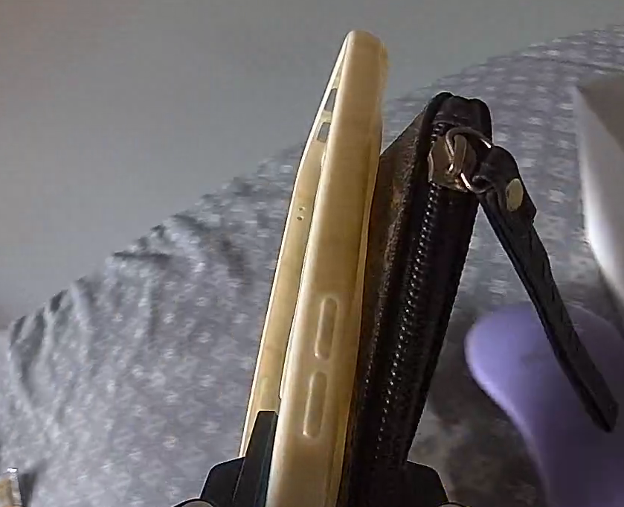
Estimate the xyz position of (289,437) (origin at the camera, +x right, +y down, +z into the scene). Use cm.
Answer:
(-0.4, 3.0, 7.2)

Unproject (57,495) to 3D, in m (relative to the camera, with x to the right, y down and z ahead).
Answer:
(-0.219, 0.200, 0.306)

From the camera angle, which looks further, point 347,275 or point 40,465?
point 40,465

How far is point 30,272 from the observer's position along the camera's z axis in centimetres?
105.4

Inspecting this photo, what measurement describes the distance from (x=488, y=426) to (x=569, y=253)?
129mm

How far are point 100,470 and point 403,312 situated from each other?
332 millimetres

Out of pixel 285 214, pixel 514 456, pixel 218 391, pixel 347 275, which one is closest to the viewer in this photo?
pixel 347 275

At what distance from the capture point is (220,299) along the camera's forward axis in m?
0.36

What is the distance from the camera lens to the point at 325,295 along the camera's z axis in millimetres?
83

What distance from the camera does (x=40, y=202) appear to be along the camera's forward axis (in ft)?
3.06

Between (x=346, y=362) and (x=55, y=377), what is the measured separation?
44.3cm

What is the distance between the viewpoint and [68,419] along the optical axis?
14.25 inches

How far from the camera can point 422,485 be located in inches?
3.18

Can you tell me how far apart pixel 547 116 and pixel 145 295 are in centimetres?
39.9

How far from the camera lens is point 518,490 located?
185 millimetres

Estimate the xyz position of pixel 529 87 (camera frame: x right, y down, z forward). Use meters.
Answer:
(0.205, -0.162, 0.382)

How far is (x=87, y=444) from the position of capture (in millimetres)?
330

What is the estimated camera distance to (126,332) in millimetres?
397

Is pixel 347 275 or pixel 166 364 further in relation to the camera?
pixel 166 364

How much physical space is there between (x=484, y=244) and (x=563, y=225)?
2.28 inches

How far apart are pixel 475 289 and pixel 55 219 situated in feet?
3.30

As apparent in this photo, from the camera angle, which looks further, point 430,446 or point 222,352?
point 222,352

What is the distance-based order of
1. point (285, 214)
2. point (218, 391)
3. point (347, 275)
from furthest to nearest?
point (285, 214)
point (218, 391)
point (347, 275)
